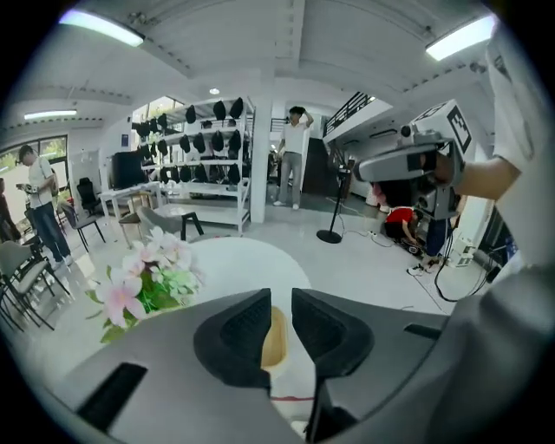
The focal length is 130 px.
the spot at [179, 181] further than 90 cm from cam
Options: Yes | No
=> Yes
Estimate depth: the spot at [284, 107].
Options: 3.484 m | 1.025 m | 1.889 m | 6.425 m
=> 6.425 m
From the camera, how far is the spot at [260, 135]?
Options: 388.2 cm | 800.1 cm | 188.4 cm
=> 188.4 cm
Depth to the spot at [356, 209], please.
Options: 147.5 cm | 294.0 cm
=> 294.0 cm
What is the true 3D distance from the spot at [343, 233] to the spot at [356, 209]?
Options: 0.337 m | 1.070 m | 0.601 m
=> 1.070 m
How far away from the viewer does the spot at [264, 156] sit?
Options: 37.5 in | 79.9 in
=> 79.9 in
